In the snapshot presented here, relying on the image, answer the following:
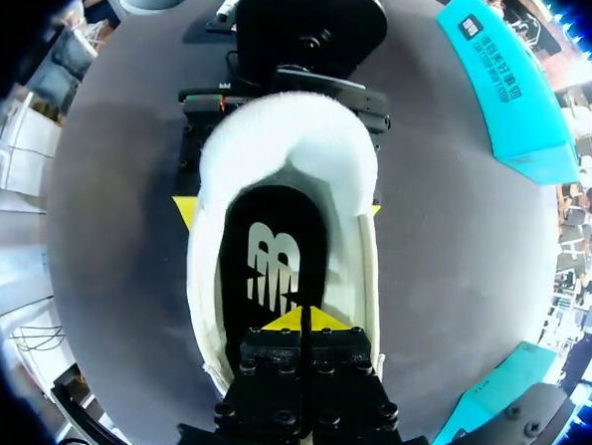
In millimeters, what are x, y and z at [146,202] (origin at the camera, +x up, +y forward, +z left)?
(18, 147, 129)

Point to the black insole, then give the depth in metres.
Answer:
[273,250], 0.114 metres

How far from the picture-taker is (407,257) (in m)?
0.171

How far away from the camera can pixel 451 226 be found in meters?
0.179

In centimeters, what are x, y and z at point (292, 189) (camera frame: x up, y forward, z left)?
(1.7, 10.7, 0.2)

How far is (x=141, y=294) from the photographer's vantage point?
0.143 meters

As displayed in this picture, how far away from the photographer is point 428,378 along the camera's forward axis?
17.4 cm

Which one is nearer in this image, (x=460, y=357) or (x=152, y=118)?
(x=152, y=118)

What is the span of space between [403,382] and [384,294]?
13.4 centimetres

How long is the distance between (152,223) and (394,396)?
32.2 cm

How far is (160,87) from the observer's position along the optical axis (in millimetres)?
150

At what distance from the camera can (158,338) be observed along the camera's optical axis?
0.470 feet

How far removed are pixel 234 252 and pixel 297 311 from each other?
0.154ft

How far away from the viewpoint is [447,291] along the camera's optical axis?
177 mm

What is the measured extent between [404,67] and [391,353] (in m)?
0.334

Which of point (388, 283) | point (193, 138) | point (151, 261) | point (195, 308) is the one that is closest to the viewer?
point (195, 308)

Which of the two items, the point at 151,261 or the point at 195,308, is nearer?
the point at 195,308

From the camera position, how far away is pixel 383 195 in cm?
17.0
